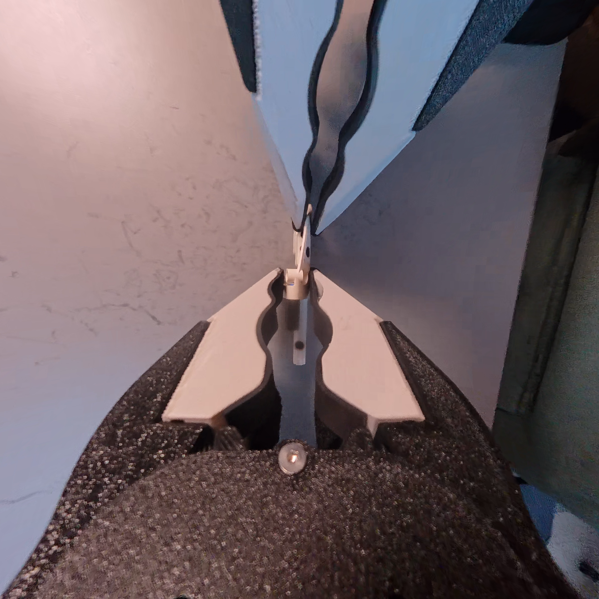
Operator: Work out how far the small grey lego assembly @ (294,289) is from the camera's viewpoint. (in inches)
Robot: 5.1 inches
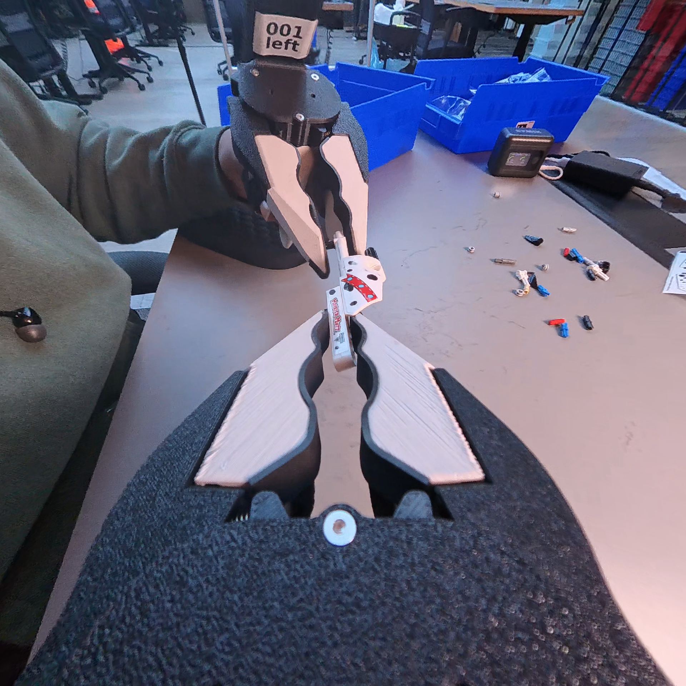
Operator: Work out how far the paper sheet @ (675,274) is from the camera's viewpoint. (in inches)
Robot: 12.9 inches
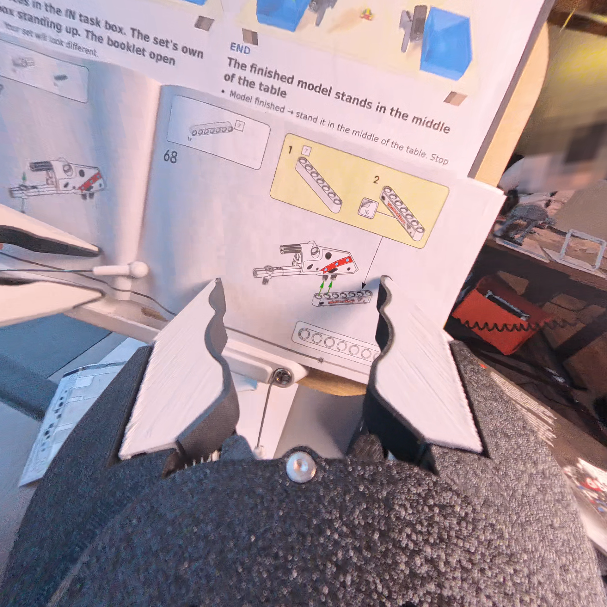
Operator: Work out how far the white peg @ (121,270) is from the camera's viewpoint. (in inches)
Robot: 6.0 inches
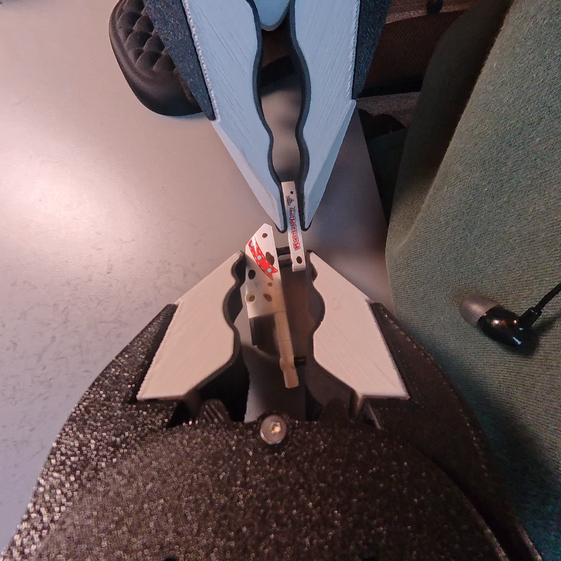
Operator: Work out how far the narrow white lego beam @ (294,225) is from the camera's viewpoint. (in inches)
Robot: 5.6 inches
